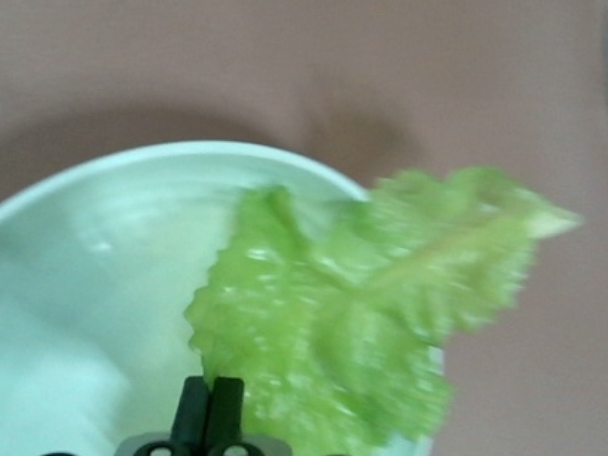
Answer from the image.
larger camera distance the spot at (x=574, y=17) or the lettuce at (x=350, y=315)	spot at (x=574, y=17)
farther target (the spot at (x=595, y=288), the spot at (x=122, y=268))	spot at (x=595, y=288)
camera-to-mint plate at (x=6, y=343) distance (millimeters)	144
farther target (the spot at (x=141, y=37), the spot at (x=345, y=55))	spot at (x=345, y=55)
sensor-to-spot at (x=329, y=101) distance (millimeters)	198
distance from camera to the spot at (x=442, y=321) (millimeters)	166
